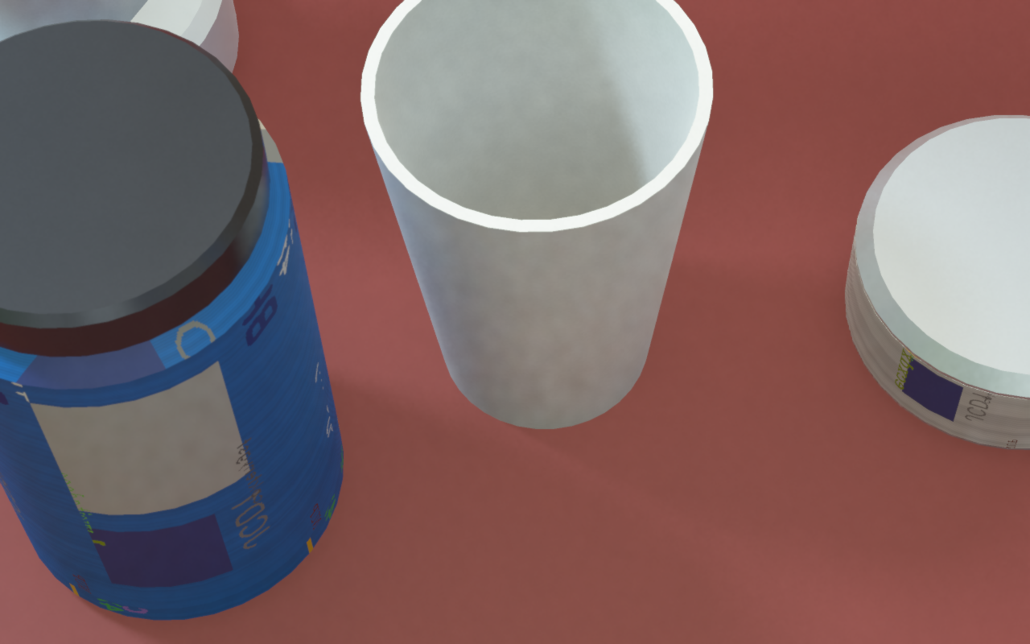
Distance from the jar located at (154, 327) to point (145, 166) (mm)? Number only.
33

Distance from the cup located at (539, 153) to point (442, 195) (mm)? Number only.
28

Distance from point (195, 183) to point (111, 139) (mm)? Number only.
21

